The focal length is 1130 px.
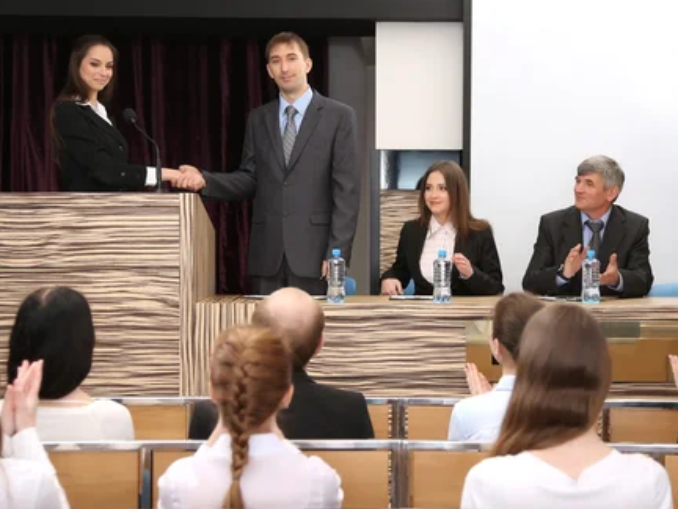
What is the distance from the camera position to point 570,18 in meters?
6.24

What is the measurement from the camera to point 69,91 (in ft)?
15.1

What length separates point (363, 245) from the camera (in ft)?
25.6

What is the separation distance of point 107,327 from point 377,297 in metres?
1.12

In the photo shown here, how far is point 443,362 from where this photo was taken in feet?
13.7

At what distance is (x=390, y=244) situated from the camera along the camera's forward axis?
21.8ft

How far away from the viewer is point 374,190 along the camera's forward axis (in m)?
6.66

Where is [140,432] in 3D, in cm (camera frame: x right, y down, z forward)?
(-51, 46, 295)

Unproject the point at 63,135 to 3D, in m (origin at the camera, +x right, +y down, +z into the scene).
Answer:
(-1.07, -0.46, 4.45)

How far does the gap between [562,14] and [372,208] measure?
5.07 feet

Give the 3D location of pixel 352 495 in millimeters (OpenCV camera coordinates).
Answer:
(26, 467, 2186)

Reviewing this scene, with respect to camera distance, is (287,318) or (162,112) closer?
(287,318)

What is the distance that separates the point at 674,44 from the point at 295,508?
16.1ft

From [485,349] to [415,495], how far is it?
187 cm

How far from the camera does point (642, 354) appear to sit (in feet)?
13.1

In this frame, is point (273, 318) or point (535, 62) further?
point (535, 62)

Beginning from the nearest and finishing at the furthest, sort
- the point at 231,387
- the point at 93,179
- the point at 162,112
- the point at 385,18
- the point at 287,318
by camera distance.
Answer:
the point at 231,387 → the point at 287,318 → the point at 93,179 → the point at 385,18 → the point at 162,112

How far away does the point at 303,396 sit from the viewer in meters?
2.60

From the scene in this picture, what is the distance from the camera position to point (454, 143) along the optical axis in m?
6.37

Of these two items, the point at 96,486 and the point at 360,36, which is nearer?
the point at 96,486

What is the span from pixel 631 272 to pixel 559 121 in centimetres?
179

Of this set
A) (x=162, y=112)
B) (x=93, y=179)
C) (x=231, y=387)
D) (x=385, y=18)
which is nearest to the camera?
(x=231, y=387)

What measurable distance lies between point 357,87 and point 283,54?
8.79 feet
